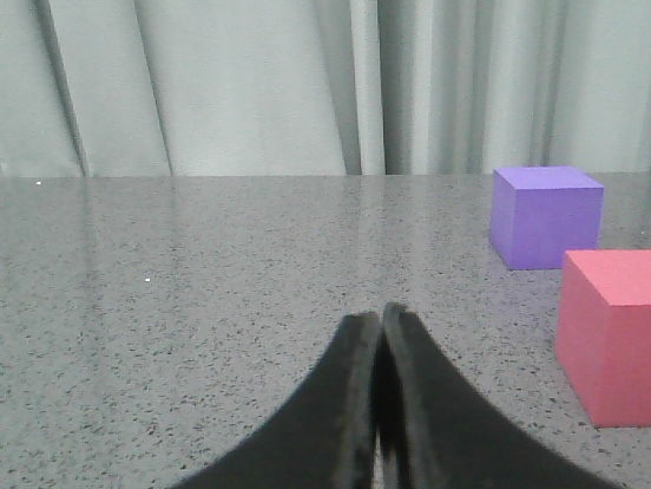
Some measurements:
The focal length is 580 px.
Side to side, the width of the purple cube is about 7.9 centimeters.
The purple cube is at a depth of 39.3 centimeters.
